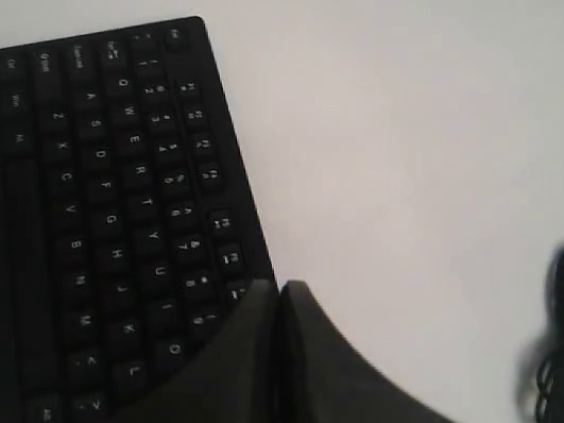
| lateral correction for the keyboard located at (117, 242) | Left |
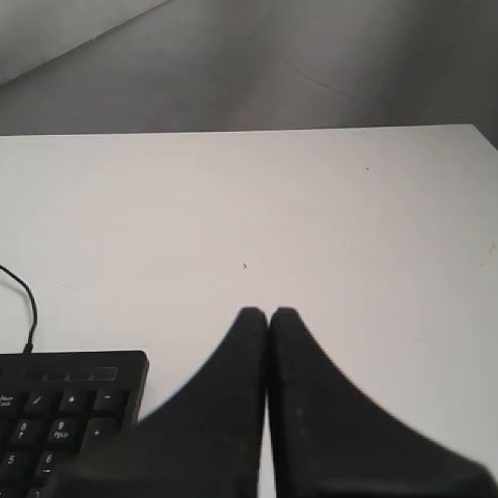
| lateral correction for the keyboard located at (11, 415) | Left |
